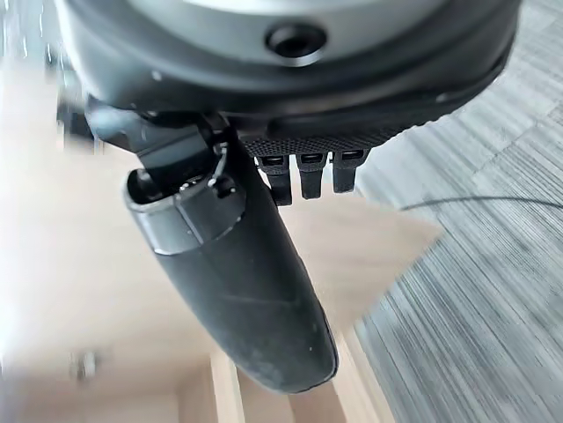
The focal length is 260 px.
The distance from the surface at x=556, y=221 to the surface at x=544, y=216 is 2.1 cm.
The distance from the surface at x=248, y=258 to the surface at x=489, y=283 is 67.0 cm.
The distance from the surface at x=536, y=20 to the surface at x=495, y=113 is 19.7 cm.
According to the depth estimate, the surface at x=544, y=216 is 50.0 cm from the camera.
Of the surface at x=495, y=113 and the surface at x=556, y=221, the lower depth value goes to the surface at x=556, y=221.
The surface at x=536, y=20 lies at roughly 54.3 cm from the camera.
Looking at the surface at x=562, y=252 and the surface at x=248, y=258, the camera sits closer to the surface at x=248, y=258.
